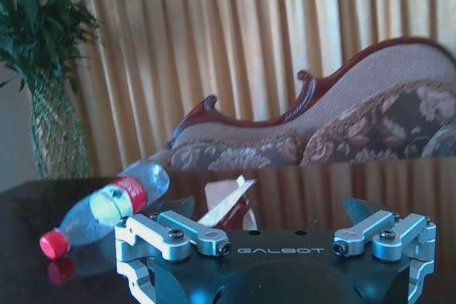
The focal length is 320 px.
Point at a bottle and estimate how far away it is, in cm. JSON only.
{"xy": [144, 181], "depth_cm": 51.2}
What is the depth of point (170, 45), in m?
2.43
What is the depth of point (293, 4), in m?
2.18
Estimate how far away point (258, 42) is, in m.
2.29
